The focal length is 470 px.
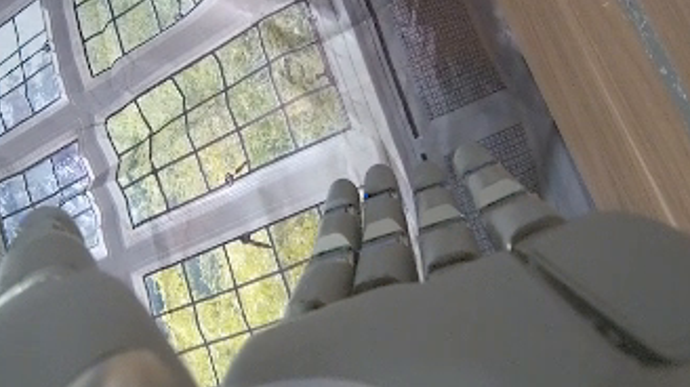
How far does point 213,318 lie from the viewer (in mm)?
609

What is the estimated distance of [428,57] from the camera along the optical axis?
1.837ft

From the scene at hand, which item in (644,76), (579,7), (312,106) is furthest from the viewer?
(312,106)

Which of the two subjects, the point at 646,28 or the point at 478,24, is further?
the point at 478,24

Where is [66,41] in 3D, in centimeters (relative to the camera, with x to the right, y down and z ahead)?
(-43.3, -21.7, 67.5)

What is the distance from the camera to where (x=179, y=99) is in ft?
2.018

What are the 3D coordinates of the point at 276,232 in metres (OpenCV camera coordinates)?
(-0.089, 0.044, 0.582)

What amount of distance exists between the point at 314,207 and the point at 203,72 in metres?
0.224

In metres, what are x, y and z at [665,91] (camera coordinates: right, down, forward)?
(0.210, -0.063, 0.332)

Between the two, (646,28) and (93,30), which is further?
(93,30)

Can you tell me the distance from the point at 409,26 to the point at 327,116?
0.138m

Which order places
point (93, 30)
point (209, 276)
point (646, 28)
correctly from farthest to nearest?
1. point (93, 30)
2. point (209, 276)
3. point (646, 28)

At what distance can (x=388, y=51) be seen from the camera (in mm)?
561

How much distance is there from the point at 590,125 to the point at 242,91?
387mm

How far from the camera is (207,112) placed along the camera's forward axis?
603mm

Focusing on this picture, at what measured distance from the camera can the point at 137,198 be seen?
2.098 ft

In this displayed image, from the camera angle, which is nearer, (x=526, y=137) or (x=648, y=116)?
(x=648, y=116)

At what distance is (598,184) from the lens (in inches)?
20.76

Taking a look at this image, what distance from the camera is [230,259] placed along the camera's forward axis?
1.968ft

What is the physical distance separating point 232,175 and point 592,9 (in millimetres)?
415

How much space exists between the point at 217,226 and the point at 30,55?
0.426m

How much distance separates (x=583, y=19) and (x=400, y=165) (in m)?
0.229

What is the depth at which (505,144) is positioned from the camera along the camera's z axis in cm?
56.8
